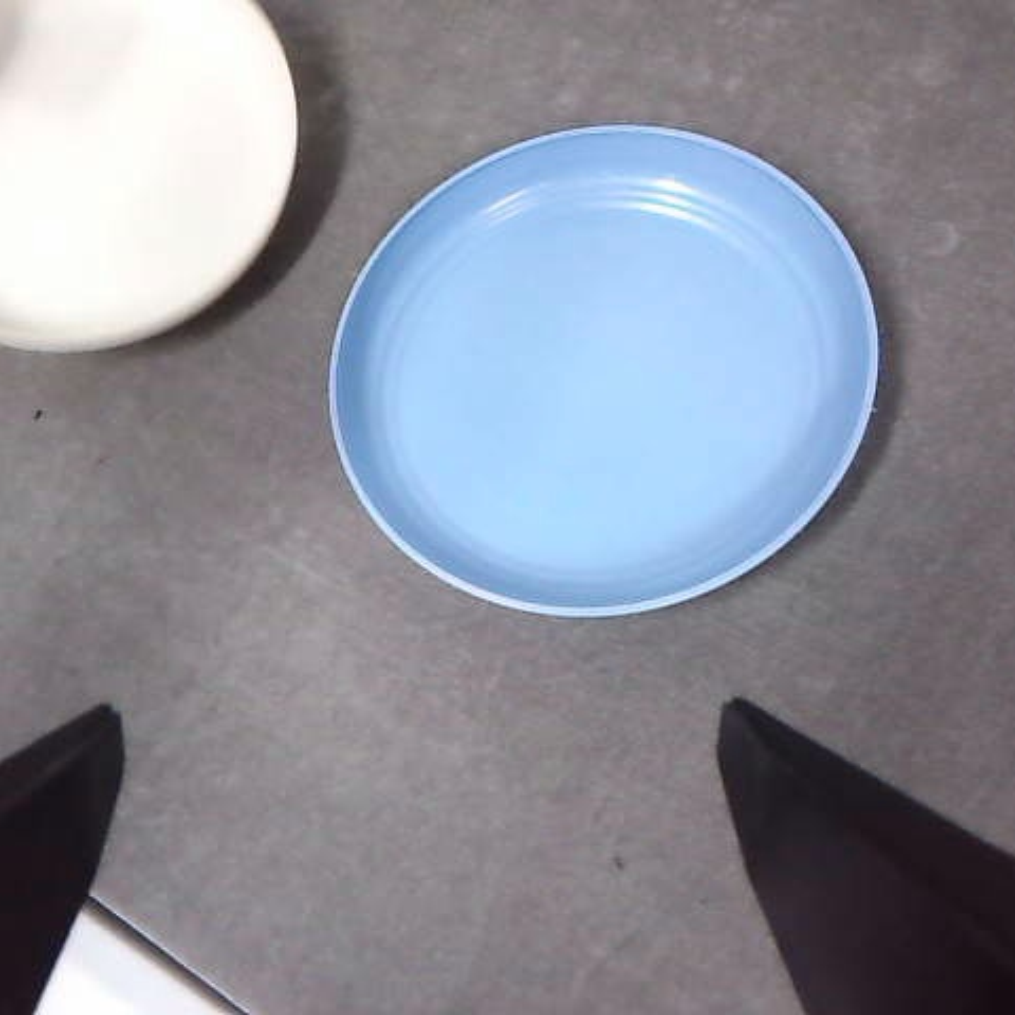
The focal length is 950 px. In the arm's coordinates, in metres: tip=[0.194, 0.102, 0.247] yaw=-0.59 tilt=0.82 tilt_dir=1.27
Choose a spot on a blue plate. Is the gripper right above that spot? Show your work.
Blue plate: at (605, 360)
Spot straight below the gripper: (611, 844)
Offset right in the image ≈ 0.012 m
Offset up in the image ≈ 0.178 m
Image right, in the arm's axes = (cos(yaw), sin(yaw)) = (cos(-0.59), sin(-0.59)) = (0.831, -0.556)
Image up, in the arm's axes = (-sin(yaw), cos(yaw)) = (0.556, 0.831)
Move = offset right × image right + offset up × image up = 0.012 × (0.831, -0.556) + 0.178 × (0.556, 0.831) = (0.109, 0.141) m
Target = tip + move = (0.194, 0.102) + (0.109, 0.141) = (0.303, 0.243) m
Length of the move = √(0.109² + 0.141²) = 0.178 m
Lined up (within 0.02 m)? 0.178 ≥ 0.02, so no
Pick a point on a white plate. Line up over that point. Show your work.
White plate: at (77, 172)
Spot straight below the gripper: (611, 844)
Offset right in the image ≈ -0.233 m
Offset up in the image ≈ 0.312 m
Image right, in the arm's axes = (cos(yaw), sin(yaw)) = (cos(-0.59), sin(-0.59)) = (0.831, -0.556)
Image up, in the arm's axes = (-sin(yaw), cos(yaw)) = (0.556, 0.831)
Move = offset right × image right + offset up × image up = -0.233 × (0.831, -0.556) + 0.312 × (0.556, 0.831) = (-0.020, 0.389) m
Target = tip + move = (0.194, 0.102) + (-0.020, 0.389) = (0.174, 0.491) m
Length of the move = √((-0.020)² + 0.389²) = 0.390 m
Lined up already (within 0.02 m)? 0.390 ≥ 0.02, so no
